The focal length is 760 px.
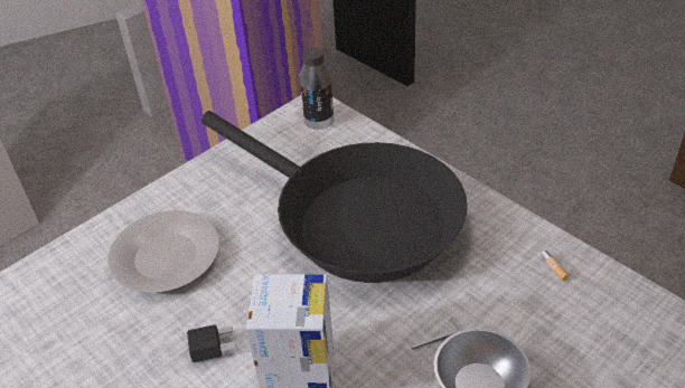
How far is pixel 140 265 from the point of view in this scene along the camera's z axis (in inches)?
37.70

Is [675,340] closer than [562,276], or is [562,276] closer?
[675,340]

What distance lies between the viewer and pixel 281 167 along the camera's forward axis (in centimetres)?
102.3

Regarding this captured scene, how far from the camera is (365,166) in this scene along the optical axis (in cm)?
105.5

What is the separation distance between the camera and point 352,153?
1.05 m

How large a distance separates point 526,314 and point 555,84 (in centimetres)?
206.2

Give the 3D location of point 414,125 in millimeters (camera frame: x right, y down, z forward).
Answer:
(252, -239, 2651)

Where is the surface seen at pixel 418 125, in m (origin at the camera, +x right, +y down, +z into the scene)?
(0.263, -0.238, 2.650)

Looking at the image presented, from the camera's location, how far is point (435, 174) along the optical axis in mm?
1016

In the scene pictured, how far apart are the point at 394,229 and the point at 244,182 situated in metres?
0.23

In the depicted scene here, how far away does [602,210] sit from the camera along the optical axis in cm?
230.1

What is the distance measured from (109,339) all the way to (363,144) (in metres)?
0.42

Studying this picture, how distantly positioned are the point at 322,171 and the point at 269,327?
35.5 centimetres

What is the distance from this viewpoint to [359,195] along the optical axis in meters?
1.03

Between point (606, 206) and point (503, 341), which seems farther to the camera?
point (606, 206)

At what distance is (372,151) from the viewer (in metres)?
1.05

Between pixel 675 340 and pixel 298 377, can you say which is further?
pixel 675 340
